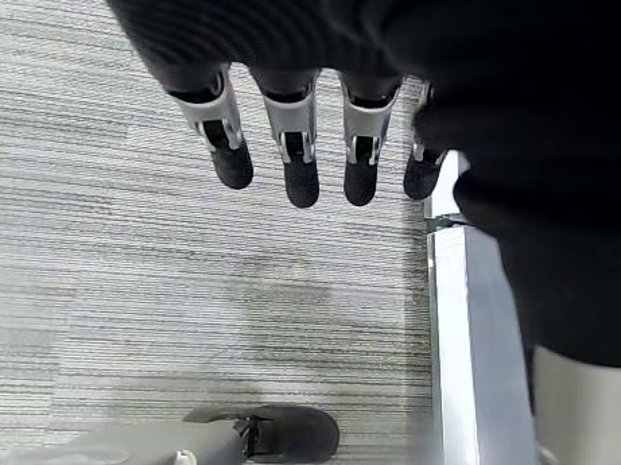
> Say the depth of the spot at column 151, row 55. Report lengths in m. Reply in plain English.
The z-distance from the camera to the spot at column 151, row 55 is 0.093 m.
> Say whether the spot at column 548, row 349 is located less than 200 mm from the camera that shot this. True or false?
True.
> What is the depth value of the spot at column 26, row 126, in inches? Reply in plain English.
Measured from the camera, the spot at column 26, row 126 is 23.1 in away.
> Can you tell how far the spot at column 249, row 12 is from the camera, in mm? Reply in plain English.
The spot at column 249, row 12 sits 74 mm from the camera.
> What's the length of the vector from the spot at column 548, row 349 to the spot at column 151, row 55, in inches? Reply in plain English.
The estimated distance from the spot at column 151, row 55 to the spot at column 548, row 349 is 3.7 in.
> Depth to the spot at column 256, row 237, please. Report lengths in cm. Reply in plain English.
Relative to the camera, the spot at column 256, row 237 sits at a depth of 55.8 cm.
